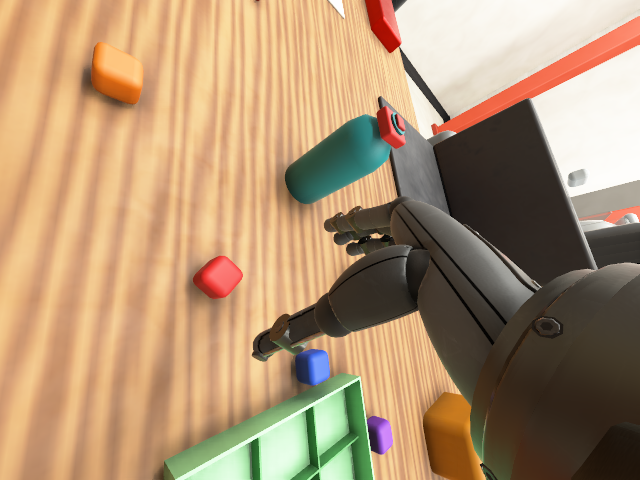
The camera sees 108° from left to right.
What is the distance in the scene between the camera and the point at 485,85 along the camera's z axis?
461.9cm

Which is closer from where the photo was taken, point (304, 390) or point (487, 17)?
point (304, 390)

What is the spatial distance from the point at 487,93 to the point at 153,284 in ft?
21.77

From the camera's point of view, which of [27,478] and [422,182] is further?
[422,182]

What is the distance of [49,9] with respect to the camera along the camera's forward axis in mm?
204

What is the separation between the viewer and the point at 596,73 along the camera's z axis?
3789 mm

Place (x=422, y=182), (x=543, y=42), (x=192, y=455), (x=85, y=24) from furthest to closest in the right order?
(x=543, y=42) > (x=422, y=182) > (x=85, y=24) > (x=192, y=455)

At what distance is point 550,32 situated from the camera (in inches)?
146.75

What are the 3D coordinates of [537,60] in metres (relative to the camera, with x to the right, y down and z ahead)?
(3.932, -3.245, 4.201)

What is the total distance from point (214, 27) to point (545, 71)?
198.12 inches

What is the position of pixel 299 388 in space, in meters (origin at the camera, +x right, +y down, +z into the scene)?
(-0.025, 0.182, 0.285)

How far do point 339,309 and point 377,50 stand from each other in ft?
3.37

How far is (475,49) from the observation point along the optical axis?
3862mm

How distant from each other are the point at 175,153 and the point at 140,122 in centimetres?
3.9

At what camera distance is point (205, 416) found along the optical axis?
0.21 m

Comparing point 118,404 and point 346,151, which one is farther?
point 346,151

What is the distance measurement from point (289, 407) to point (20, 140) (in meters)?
0.33

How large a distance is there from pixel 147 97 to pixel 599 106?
20.243 feet

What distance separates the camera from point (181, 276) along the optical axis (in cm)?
22.5

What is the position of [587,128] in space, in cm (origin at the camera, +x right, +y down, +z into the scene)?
(438.7, -182.9, 381.1)

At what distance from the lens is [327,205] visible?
410mm

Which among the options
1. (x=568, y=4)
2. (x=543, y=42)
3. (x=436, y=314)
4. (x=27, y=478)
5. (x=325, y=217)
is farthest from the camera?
(x=543, y=42)

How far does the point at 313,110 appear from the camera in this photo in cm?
45.1
